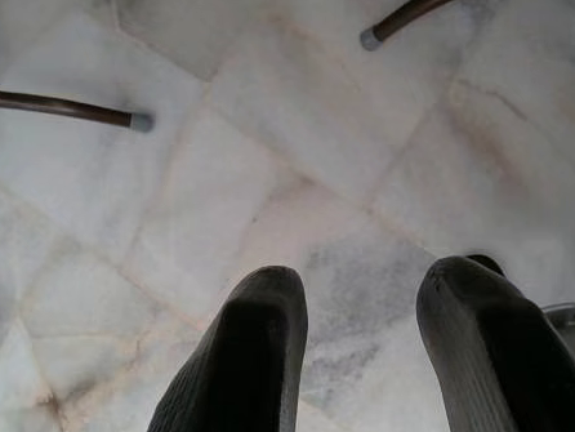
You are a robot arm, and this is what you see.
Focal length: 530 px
depth of point [63, 75]
Answer in inches. Return JSON.
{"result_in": 32.5}

Distance between point [467, 147] and point [63, 75] please
Answer in inches. Return JSON.
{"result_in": 23.6}

Camera-to-point [355, 93] range, in inches? Return JSON.
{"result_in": 26.9}

Distance, point [507, 103] to point [324, 194], in inches? Return JSON.
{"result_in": 9.9}

In this picture, how far from the camera is point [360, 179], in inches? Return JSON.
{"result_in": 26.5}

